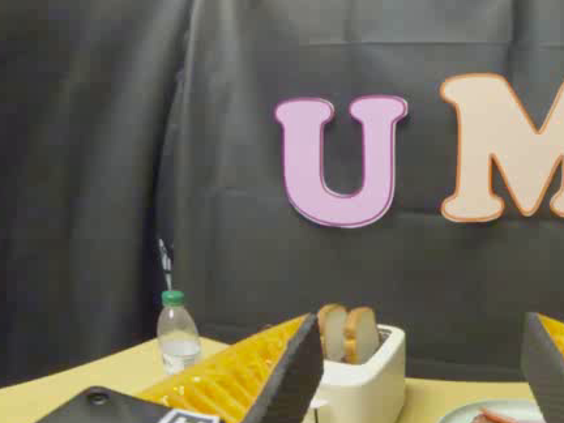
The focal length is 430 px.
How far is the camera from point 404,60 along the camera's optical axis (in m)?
0.79

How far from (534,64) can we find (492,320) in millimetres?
587

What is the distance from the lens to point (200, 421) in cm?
8.5

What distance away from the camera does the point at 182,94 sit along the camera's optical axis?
104.4cm

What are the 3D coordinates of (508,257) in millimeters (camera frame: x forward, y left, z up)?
(709, -409, -110)

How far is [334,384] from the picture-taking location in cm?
45.2

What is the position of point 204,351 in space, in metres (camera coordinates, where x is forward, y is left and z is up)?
(0.826, 0.179, -0.324)

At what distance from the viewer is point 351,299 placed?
86.3 cm

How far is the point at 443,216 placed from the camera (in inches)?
30.14

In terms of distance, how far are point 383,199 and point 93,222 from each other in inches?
26.45

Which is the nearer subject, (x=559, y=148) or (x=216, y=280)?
(x=559, y=148)

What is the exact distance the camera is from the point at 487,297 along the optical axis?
0.73 meters

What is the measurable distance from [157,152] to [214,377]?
3.313 ft

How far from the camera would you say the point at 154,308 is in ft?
3.50

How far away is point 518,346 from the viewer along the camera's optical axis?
2.313 ft

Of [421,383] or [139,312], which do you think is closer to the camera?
[421,383]

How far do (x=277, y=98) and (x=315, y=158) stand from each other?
0.19 metres

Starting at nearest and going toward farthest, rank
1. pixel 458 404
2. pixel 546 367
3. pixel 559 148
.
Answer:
1. pixel 546 367
2. pixel 458 404
3. pixel 559 148

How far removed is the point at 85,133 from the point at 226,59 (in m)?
0.41

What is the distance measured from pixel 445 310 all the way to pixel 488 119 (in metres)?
0.44

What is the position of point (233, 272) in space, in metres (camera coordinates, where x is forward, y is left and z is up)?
(1.002, 0.122, -0.163)

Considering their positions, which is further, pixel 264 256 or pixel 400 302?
pixel 264 256

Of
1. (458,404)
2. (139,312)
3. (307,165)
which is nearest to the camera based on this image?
(458,404)
